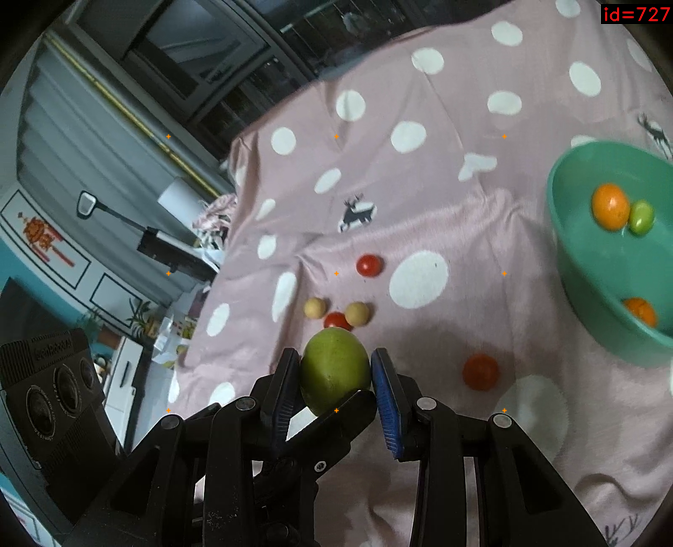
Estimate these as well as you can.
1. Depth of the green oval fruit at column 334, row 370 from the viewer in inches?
4.1 inches.
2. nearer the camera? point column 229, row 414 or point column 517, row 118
Looks like point column 229, row 414.
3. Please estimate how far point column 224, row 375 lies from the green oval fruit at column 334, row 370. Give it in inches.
I'd say 12.7 inches.
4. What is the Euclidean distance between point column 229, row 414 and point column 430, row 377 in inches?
Approximately 6.9 inches.
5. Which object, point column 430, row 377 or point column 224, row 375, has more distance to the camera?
I'd go with point column 224, row 375.
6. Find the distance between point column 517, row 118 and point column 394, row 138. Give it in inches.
About 9.1 inches, straight-line.
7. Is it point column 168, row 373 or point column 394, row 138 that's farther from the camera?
I think point column 168, row 373.
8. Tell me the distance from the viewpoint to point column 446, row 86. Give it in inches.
13.5 inches from the camera.
